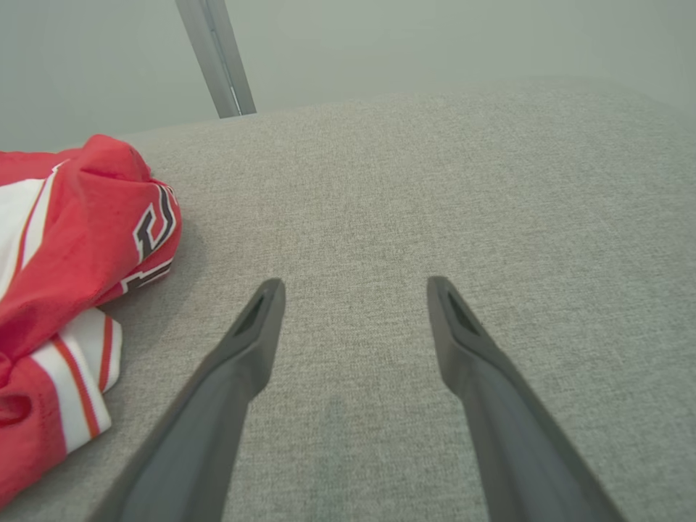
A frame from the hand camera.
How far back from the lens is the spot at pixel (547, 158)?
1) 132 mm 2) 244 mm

2)

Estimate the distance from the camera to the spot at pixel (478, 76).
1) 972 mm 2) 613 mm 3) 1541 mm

2)

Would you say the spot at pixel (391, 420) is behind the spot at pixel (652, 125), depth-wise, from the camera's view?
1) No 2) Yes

1)

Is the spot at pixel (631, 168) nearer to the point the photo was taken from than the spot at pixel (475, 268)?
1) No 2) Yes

1)

